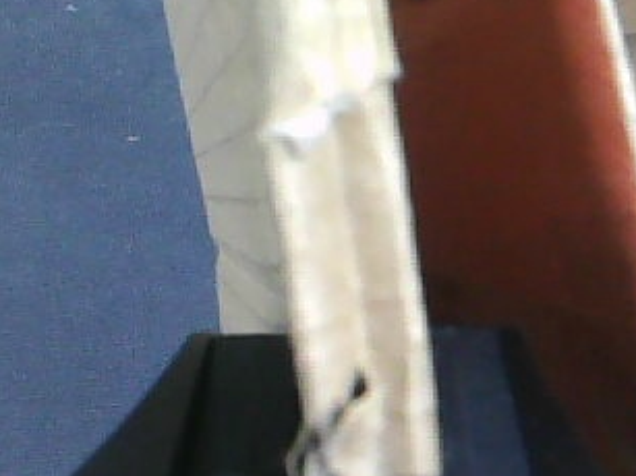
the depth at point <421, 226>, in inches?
Somewhere near 7.2 inches.
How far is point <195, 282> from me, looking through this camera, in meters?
That's 0.602 meters.
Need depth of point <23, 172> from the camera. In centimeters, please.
The camera is 62.3 centimeters from point <23, 172>.
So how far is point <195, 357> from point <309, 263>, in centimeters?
Roughly 2.8 centimeters in a straight line.
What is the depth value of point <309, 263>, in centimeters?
The depth is 7.6 centimeters.
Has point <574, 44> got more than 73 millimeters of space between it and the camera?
yes
